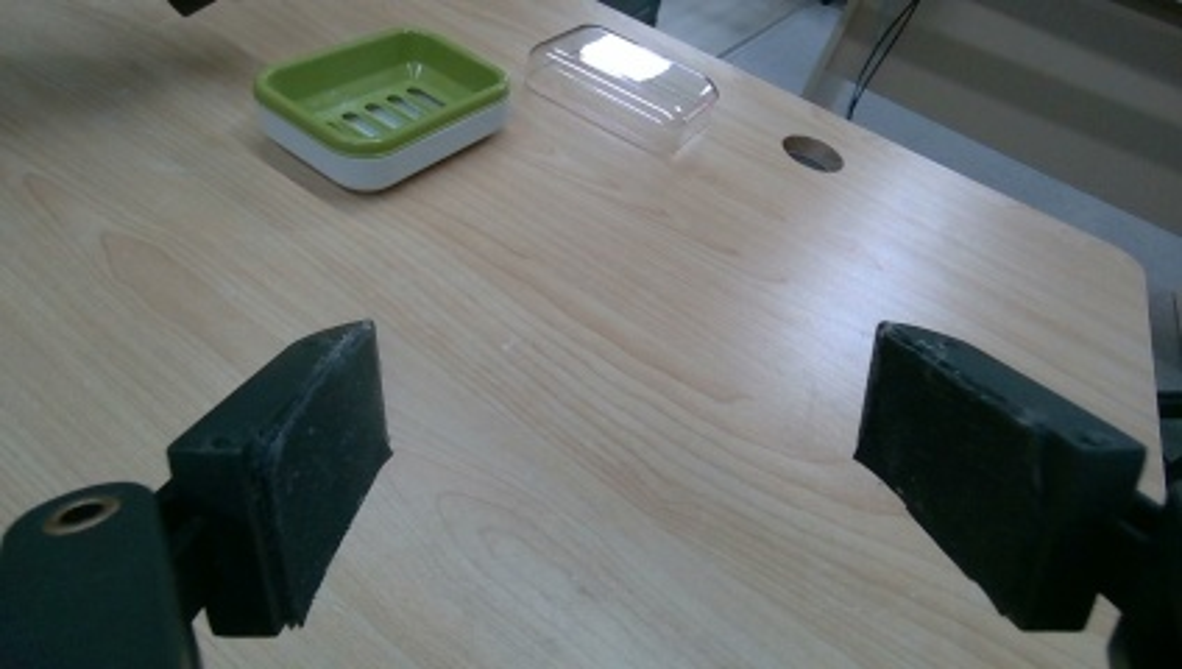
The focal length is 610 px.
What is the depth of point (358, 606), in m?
0.195
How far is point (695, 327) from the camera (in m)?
0.310
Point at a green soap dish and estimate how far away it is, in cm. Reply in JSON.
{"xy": [374, 104], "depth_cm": 37.2}
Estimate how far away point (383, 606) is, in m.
0.197
